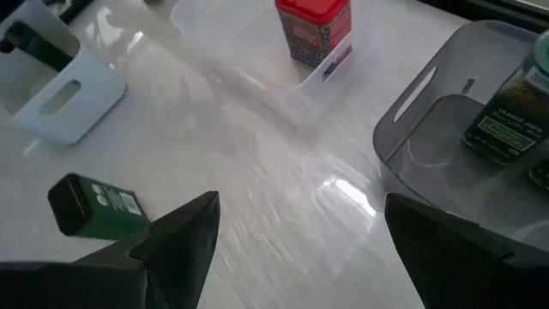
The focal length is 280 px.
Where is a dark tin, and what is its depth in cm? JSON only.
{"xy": [94, 206], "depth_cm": 24.8}
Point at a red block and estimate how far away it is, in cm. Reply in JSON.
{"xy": [313, 31], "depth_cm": 26.3}
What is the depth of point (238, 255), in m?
0.275
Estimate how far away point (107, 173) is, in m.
0.361
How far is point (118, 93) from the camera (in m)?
0.392
